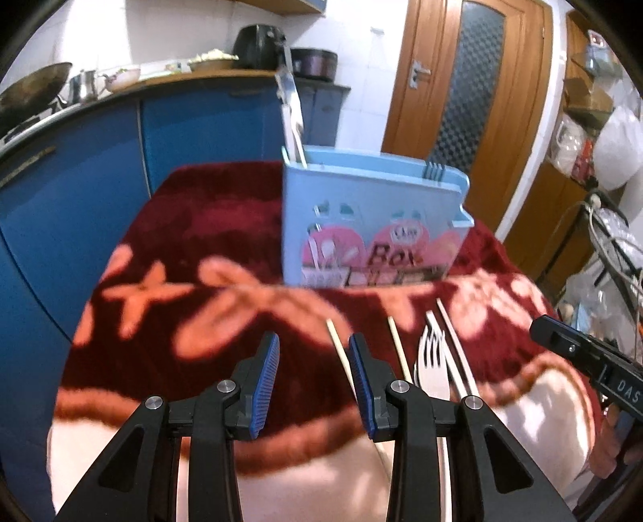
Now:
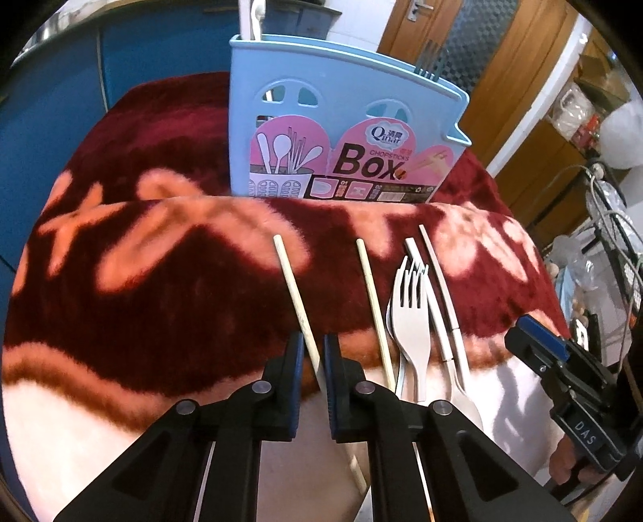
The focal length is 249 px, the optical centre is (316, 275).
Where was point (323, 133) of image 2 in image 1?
[358, 237]
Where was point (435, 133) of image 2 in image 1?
[443, 224]
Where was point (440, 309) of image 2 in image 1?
[456, 365]
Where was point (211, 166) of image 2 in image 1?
[264, 257]
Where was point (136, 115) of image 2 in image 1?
[185, 201]
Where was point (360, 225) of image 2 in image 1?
[390, 306]
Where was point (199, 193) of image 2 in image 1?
[257, 282]
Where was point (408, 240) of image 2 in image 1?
[428, 313]
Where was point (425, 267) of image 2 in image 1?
[442, 334]
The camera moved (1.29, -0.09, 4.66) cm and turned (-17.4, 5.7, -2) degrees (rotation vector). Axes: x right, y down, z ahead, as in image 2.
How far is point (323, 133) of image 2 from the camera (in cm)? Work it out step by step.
In image 1: (358, 237)
Lens distortion: too large to triangulate
Estimated depth ≈ 13.1 cm
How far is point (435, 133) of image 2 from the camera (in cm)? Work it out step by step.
In image 1: (443, 224)
Lens distortion: too large to triangulate
Estimated depth ≈ 13.9 cm
